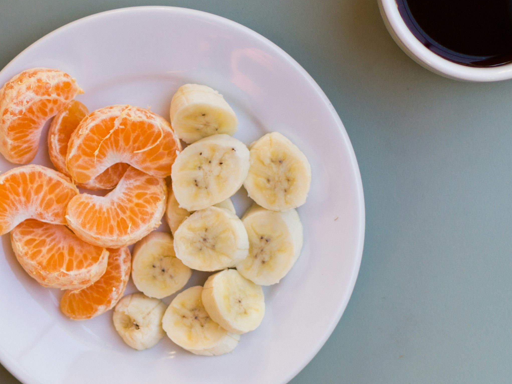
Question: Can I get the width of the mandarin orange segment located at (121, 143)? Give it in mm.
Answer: 23 mm.

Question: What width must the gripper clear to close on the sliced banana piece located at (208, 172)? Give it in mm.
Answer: 28 mm.

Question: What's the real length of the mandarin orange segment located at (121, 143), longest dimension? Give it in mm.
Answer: 46 mm.

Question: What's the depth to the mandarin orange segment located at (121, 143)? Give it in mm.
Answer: 301 mm.

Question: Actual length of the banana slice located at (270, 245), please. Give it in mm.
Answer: 33 mm.

